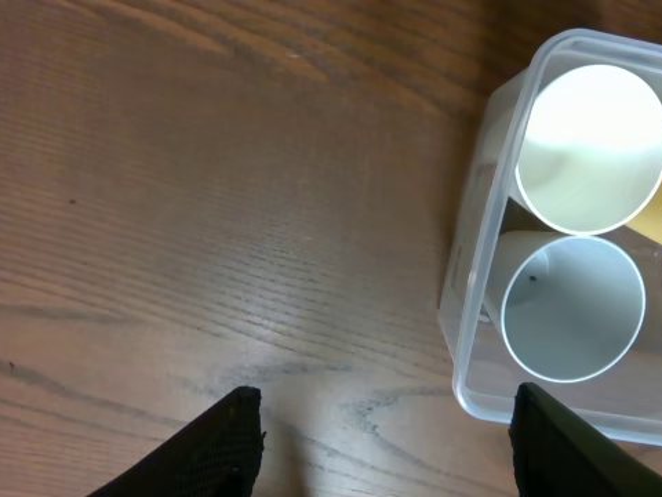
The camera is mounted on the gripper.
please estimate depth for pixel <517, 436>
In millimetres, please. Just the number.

72

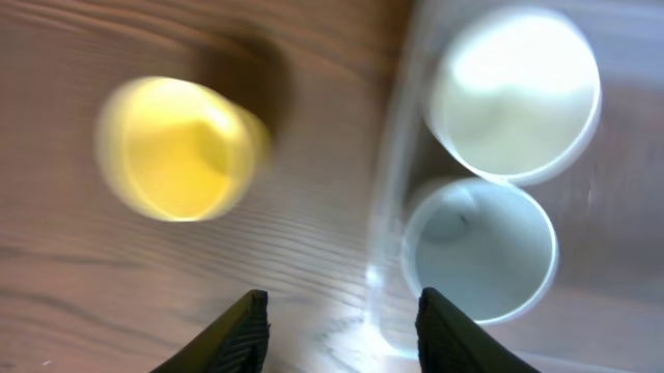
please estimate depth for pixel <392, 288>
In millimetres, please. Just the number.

274

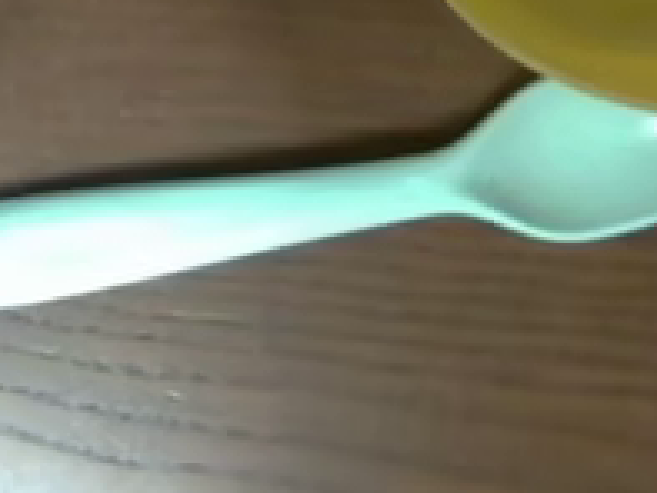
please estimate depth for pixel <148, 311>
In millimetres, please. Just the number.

226

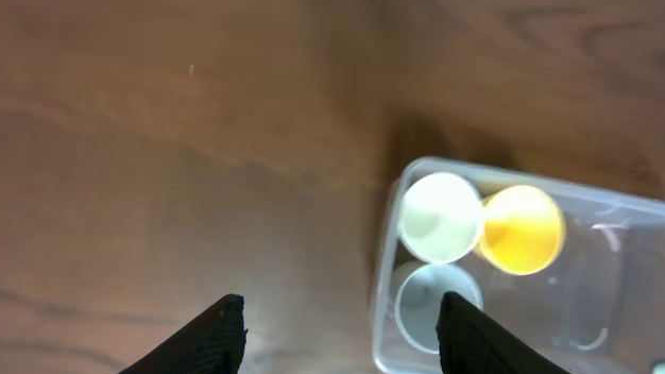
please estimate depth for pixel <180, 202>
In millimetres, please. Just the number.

379

